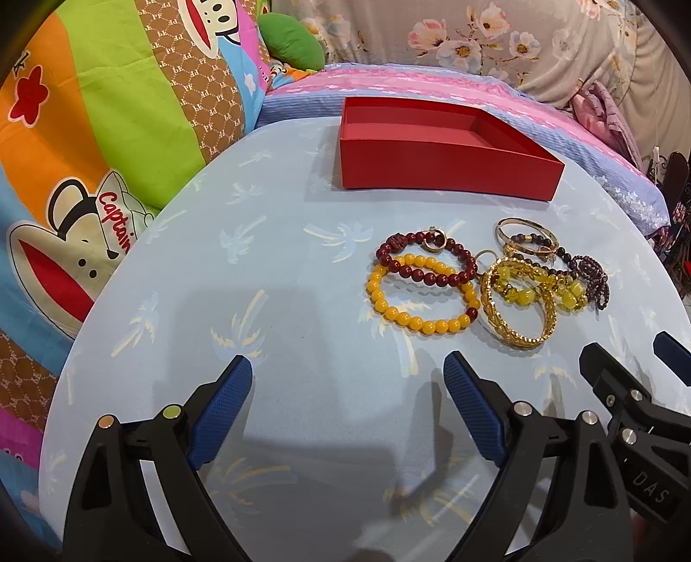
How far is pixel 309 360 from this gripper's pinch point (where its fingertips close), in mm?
19

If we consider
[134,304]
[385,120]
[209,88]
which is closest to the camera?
[134,304]

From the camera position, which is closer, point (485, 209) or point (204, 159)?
point (485, 209)

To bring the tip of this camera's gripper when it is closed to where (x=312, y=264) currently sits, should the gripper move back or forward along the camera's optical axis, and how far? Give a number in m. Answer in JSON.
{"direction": "forward", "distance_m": 0.044}

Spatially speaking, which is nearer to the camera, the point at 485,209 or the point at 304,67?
the point at 485,209

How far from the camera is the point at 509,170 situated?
0.204m

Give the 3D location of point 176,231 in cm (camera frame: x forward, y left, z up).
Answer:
(21.0, 15.8, 4.6)

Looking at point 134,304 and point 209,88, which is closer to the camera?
point 134,304

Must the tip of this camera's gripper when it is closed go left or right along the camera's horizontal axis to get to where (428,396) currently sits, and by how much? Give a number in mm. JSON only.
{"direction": "right", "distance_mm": 40}

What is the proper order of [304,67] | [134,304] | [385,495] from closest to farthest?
[385,495] < [134,304] < [304,67]

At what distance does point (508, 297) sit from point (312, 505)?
159 millimetres

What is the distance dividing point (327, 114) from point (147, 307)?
0.491 meters

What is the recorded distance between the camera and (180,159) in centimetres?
27.7

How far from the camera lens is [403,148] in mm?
201

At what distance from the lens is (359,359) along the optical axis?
13.0 cm

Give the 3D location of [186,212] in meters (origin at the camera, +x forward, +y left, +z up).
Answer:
(0.230, 0.162, 0.069)

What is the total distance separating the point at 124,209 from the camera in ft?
0.750

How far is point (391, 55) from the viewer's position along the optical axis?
34.69 inches

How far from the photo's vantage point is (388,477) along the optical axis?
9.0cm

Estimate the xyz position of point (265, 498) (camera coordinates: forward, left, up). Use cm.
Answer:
(8.4, 3.5, -9.5)

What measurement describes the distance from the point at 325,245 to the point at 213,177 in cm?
20.2

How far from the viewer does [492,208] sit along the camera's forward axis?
0.213 metres

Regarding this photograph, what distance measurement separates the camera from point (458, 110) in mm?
352

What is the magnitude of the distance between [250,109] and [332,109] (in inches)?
6.47

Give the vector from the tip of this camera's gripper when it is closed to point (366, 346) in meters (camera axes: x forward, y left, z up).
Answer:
(0.004, -0.011, 0.001)

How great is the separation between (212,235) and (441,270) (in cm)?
18.0

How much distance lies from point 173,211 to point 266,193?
0.358 ft
